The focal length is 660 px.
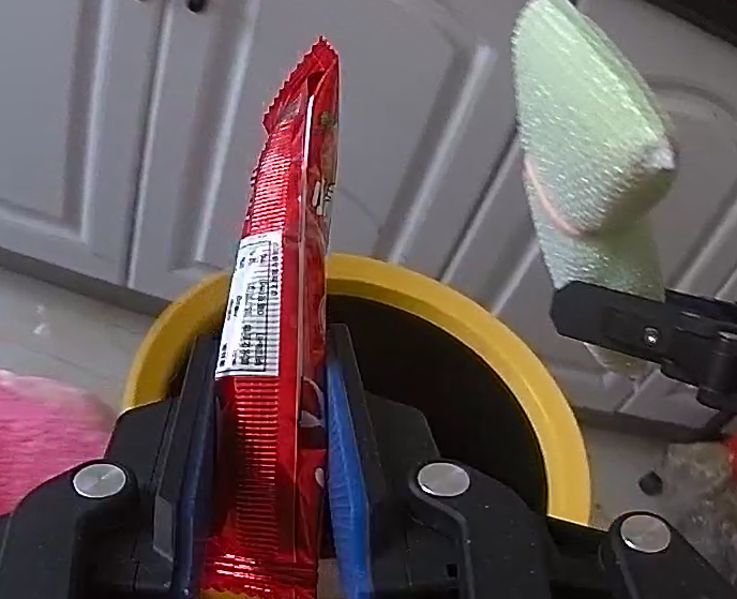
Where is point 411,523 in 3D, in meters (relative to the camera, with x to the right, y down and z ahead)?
(0.006, 0.028, 0.079)

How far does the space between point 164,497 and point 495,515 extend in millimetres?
40

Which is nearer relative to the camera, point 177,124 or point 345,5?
point 345,5

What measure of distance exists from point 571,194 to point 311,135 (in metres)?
0.095

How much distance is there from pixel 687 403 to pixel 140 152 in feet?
3.074

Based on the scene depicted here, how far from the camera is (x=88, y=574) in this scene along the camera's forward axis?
64 millimetres

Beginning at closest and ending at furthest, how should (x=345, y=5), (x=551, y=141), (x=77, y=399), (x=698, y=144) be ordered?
(x=551, y=141), (x=77, y=399), (x=345, y=5), (x=698, y=144)

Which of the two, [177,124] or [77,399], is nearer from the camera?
[77,399]

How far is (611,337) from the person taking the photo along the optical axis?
0.690 feet

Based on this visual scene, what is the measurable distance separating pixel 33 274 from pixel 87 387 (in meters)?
0.212

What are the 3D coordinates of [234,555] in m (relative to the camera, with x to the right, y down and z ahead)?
(-0.019, 0.041, 0.097)

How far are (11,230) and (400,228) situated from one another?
1.786ft

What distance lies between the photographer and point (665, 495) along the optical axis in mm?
991

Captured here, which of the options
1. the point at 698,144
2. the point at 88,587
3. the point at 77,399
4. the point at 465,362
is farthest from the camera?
the point at 698,144

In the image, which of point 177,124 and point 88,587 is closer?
point 88,587

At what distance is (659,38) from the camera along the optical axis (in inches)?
23.97

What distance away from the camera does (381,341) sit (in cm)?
47.5

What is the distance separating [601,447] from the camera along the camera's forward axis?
1080 millimetres

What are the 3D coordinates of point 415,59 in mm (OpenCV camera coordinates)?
(52, -242, 642)

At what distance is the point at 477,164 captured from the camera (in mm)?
729

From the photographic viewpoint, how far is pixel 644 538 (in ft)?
0.238

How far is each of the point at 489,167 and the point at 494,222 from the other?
0.255 feet

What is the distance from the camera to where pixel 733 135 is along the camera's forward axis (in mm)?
684
